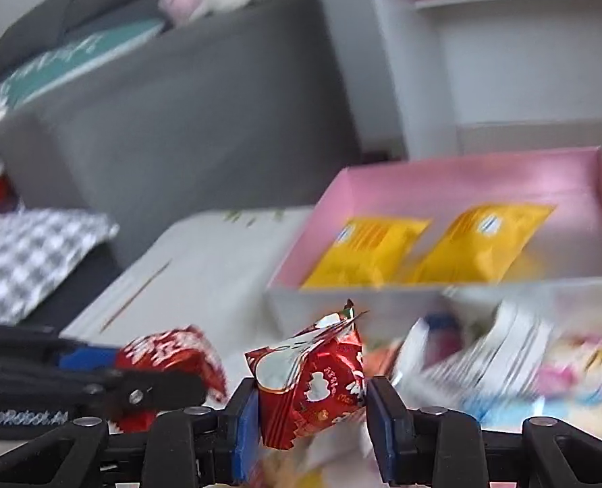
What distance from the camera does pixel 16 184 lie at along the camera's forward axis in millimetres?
668

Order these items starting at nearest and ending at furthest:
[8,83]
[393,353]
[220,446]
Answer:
[220,446]
[393,353]
[8,83]

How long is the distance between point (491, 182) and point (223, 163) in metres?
0.501

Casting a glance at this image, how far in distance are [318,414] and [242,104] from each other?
2.635 feet

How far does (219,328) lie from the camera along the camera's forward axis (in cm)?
40.0

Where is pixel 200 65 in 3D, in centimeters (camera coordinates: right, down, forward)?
(-16.3, -29.1, 77.1)

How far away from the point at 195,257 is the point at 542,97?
39.35 inches

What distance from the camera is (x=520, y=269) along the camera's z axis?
349 mm

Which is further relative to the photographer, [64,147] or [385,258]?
[64,147]

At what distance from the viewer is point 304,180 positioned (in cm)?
106.0

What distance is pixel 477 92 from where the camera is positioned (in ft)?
3.873

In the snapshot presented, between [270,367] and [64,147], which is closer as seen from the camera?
[270,367]

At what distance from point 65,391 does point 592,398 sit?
234 millimetres

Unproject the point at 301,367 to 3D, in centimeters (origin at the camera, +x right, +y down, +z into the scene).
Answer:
(0.0, 3.4, 13.6)

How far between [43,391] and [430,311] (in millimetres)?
225

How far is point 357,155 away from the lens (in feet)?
4.235

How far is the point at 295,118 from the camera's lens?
1.026m

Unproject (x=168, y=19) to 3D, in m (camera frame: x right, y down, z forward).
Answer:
(-0.273, -0.461, 0.937)

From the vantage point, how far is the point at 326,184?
1.141m

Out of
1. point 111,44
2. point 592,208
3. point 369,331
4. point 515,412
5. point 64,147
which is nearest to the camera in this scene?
point 515,412

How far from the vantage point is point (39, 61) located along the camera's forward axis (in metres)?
0.776

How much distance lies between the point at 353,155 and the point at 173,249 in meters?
0.808

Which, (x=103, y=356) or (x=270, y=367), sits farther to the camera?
(x=103, y=356)
